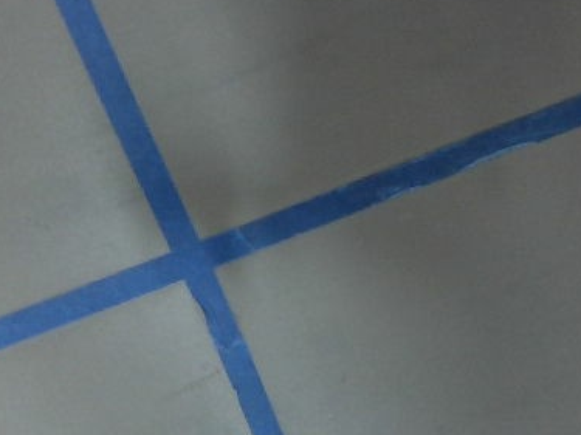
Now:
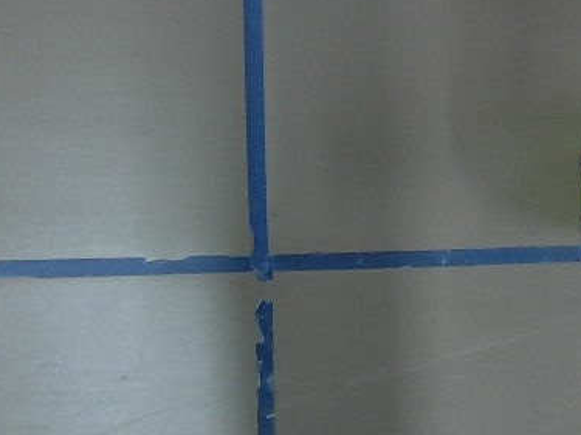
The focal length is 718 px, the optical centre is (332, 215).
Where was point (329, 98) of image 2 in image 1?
out of view
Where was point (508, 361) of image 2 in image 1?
out of view
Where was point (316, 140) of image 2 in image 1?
out of view
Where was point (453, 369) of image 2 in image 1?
out of view
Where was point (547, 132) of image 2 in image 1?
out of view
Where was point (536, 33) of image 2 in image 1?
out of view
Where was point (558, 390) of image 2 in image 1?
out of view
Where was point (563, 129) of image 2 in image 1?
out of view
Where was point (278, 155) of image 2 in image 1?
out of view
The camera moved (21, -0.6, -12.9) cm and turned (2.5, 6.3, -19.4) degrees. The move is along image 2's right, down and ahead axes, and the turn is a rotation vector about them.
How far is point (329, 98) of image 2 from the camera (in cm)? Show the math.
Match in image 1: out of view, so can't triangulate
Depth by eye: about 38.8 cm
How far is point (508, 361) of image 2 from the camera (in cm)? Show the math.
Match in image 1: out of view, so can't triangulate
Depth by eye: about 42.6 cm
